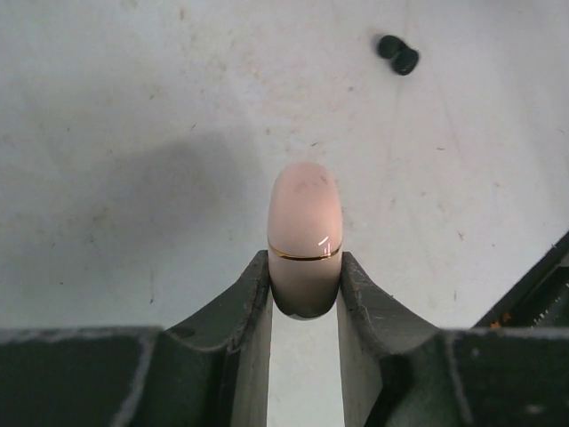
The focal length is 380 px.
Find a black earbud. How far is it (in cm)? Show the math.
Position in the image: (394, 51)
Endpoints: (379, 41), (414, 68)
Apparent span = √((414 − 379)² + (68 − 41)²) = 44 px
Real span ≈ 2.6 cm
Distance = focal length × real span ÷ apparent span = 380 × 2.6 ÷ 44 = 22.5 cm
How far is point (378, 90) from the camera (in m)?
0.226
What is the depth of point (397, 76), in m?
0.236
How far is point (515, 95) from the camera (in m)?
0.306
